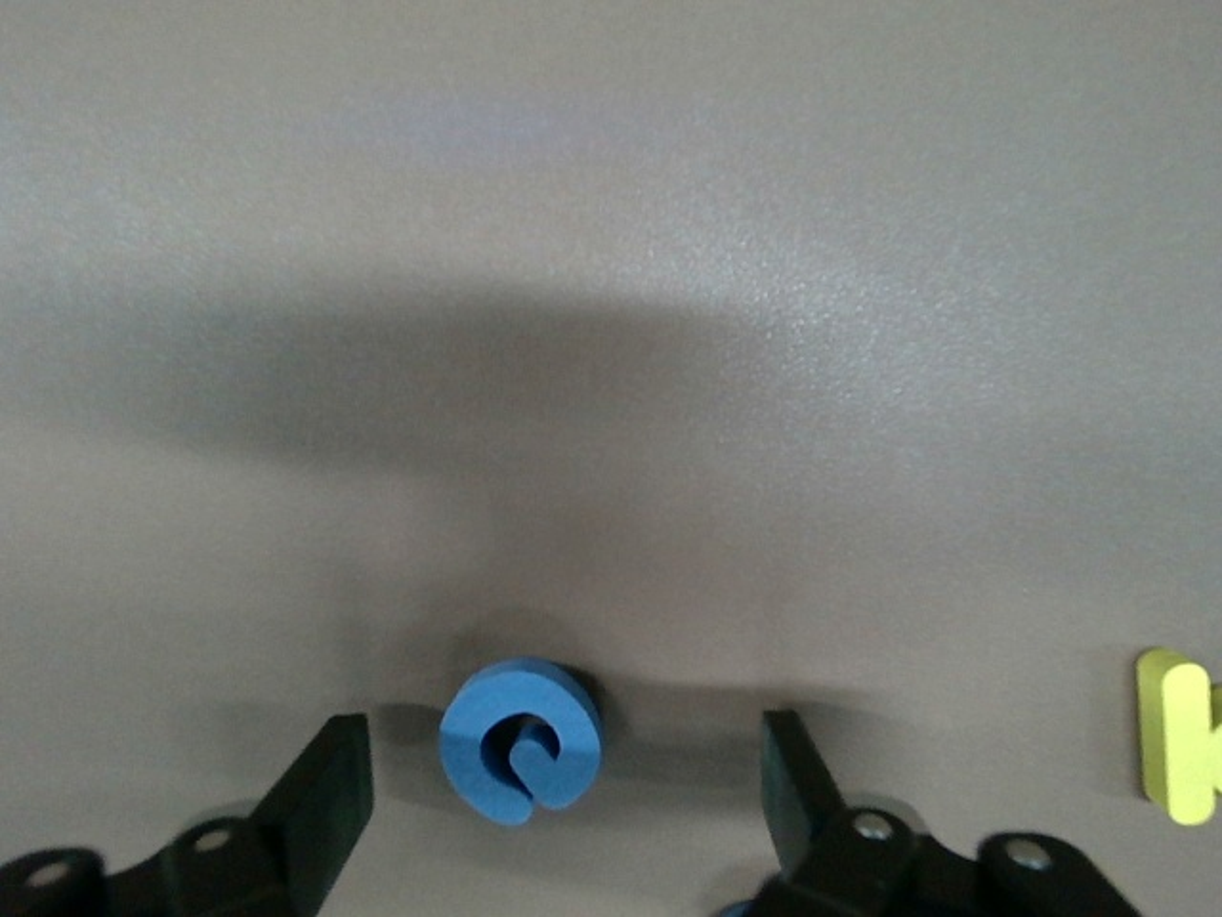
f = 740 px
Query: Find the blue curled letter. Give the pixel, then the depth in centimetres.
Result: (x=520, y=738), 14.6 cm
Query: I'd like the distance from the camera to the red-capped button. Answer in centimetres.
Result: This image doesn't seem to have a red-capped button in it.
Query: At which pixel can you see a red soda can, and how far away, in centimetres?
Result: I'd need a view that shows the red soda can, and this one doesn't.
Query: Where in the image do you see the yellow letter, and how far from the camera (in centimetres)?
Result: (x=1179, y=734), 14.1 cm
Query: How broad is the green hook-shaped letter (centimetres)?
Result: I don't see a green hook-shaped letter.
